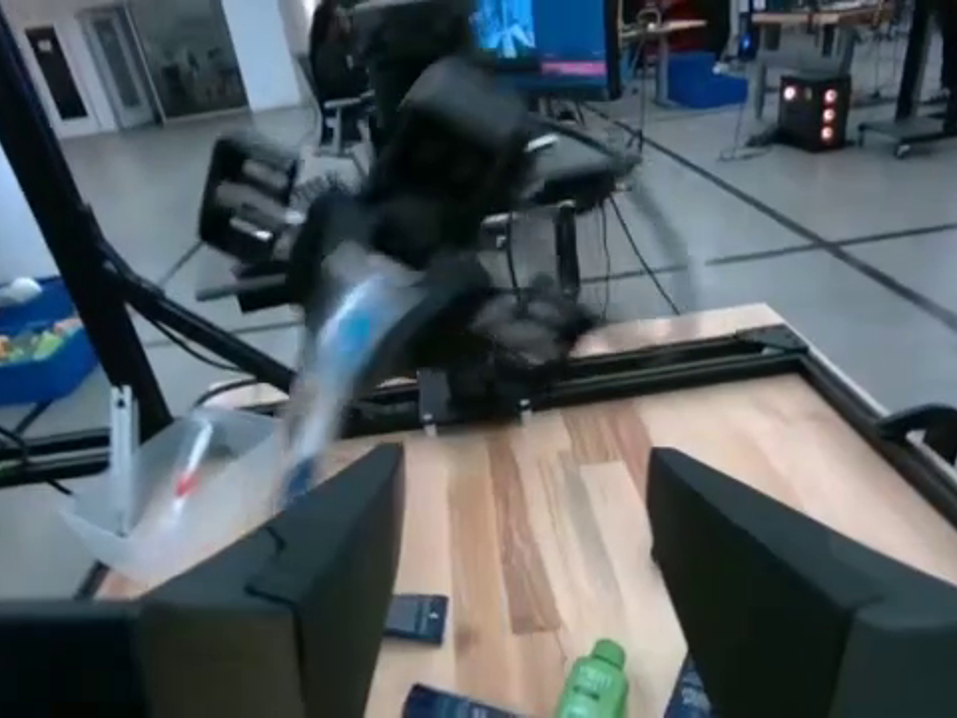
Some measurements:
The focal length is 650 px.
finger alignment to the green bottle seen at (581, 689) (cm; positive means right and down) ... [6.2, 28.3]
remaining TCP advance to the green bottle seen at (581, 689) (cm) ... 21.5
